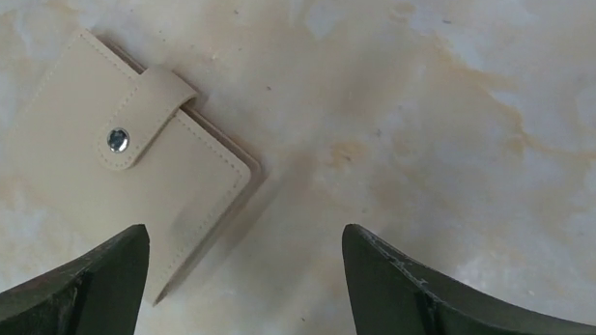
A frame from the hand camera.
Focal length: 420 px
**Operator question: is the silver snap stud on the right of the gripper? Reply YES or NO.**
NO

**How far is the silver snap stud in front of your fingers, counting only the gripper's forward direction? A rough figure will do. Don't use digits.**
four centimetres

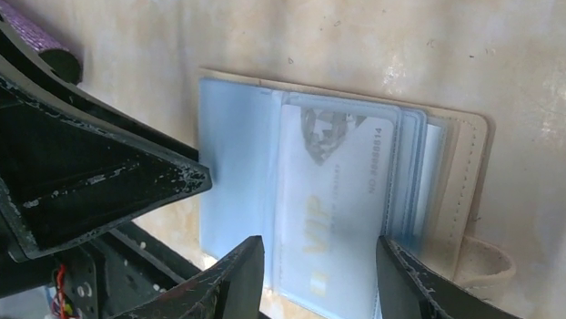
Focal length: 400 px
**How far is the pale credit card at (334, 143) in front of your fingers, counting only the gripper's forward direction? A rough figure will do. Don't use digits.**
three centimetres

